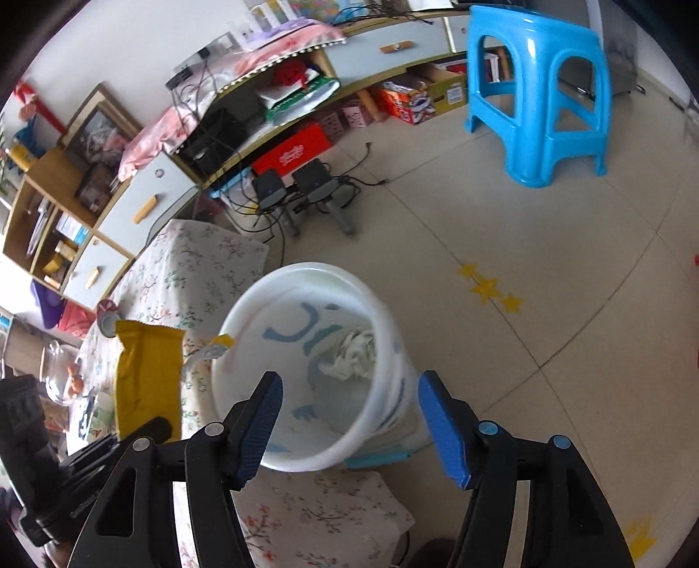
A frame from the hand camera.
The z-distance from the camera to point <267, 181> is 0.68m.
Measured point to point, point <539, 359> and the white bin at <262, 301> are 0.47m apart.
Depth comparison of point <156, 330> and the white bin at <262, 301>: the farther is the white bin at <262, 301>.
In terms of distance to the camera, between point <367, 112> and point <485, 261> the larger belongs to point <367, 112>.
